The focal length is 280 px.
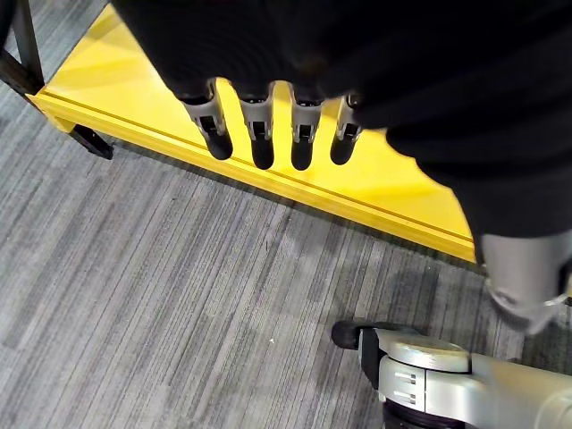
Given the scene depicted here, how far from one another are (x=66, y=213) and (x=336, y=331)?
643mm

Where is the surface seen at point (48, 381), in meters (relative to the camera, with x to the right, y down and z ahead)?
(-0.479, 0.292, 0.543)

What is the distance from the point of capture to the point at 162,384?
0.55 metres

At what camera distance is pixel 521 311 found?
115 millimetres

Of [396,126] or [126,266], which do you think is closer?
[396,126]

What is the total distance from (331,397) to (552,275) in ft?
1.82

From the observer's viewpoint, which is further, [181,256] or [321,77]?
[181,256]

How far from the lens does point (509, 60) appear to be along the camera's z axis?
0.05 metres

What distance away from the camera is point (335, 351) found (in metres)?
0.57

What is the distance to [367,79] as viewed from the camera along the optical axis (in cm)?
6.1

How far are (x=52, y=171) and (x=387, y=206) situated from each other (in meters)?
0.74

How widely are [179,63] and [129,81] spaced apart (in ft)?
1.58

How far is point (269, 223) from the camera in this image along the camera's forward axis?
2.029 feet

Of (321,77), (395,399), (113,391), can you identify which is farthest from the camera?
(113,391)

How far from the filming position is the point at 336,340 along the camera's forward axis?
56.3 centimetres

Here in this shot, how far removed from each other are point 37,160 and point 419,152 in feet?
2.84

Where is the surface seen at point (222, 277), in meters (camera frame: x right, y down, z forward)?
(-0.149, 0.097, 0.595)

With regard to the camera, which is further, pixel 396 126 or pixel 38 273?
pixel 38 273

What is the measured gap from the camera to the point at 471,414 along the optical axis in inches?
9.81

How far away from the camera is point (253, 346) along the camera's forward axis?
0.57m

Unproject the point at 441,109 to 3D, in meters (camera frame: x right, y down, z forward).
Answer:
(0.032, -0.027, 0.061)

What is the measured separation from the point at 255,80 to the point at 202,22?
22 millimetres

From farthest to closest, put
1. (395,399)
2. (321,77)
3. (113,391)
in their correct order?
(113,391) > (395,399) > (321,77)
